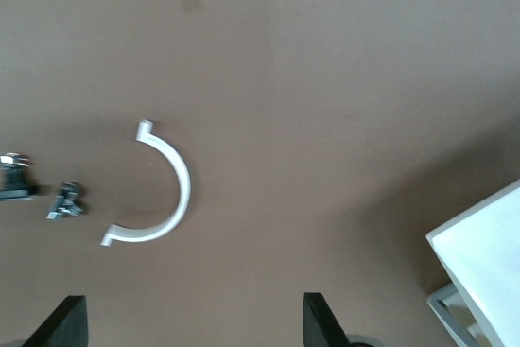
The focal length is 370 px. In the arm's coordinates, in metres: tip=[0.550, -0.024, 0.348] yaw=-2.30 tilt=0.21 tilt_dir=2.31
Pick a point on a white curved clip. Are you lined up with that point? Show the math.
White curved clip: at (185, 186)
Where the gripper would land: (218, 133)
Gap right in the picture ≈ -0.047 m
Gap up in the picture ≈ -0.075 m
Picture right, in the arm's axes = (cos(yaw), sin(yaw)) = (cos(-2.30), sin(-2.30)) = (-0.666, -0.746)
Picture up, in the arm's axes = (-sin(yaw), cos(yaw)) = (0.746, -0.666)
Move = gap right * picture right + gap up * picture up = -0.047 * (-0.666, -0.746) + (-0.075) * (0.746, -0.666) = (-0.025, 0.085) m
Target = tip + move = (0.550, -0.024) + (-0.025, 0.085) = (0.525, 0.061) m
Length of the move = sqrt((-0.025)^2 + 0.085^2) = 0.089 m
Lined up (within 0.02 m)? 0.089 >= 0.02, so no
